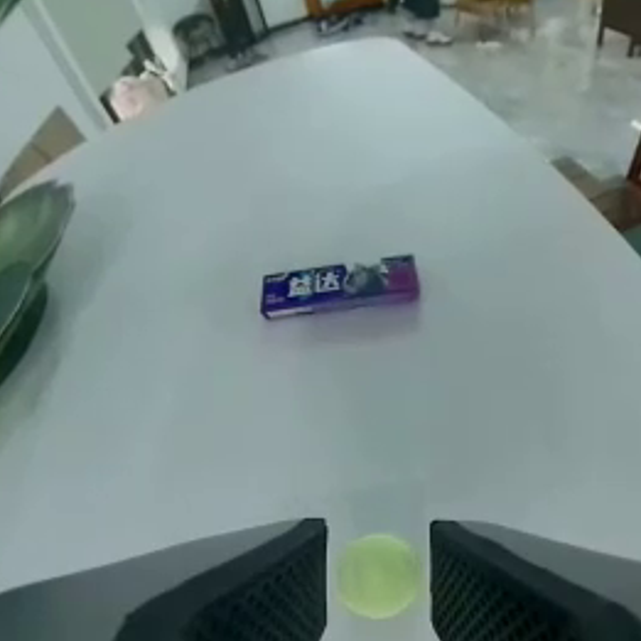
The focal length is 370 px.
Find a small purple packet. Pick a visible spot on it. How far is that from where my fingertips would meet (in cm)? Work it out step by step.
Where the fingertips would meet: pixel (401, 512), depth ≈ 11.0 cm
Small purple packet: pixel (335, 288), depth ≈ 16.9 cm
Ahead = object depth − fingertip depth = 16.9 − 11.0 = 5.9 cm
Right of the fingertips ≈ -2.7 cm
Down from the fingertips ≈ -7.8 cm
Total distance = √(ahead² + right² + down²) = √(5.9² + (-2.7)² + (-7.8)²) = 10.1 cm
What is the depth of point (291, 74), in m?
0.365
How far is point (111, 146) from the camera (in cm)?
36.1
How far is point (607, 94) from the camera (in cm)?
218.8
